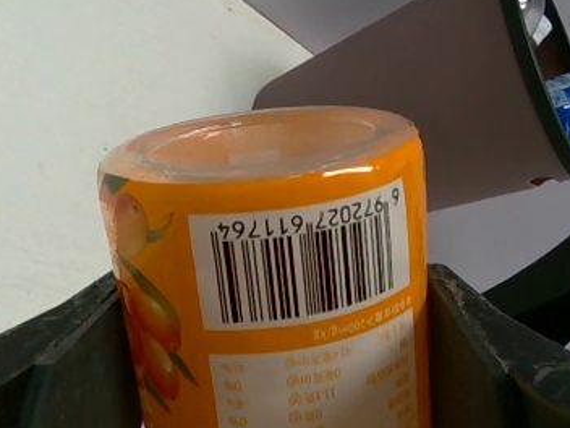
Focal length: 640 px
Find the orange bottle and give the pixel.
(277, 184)
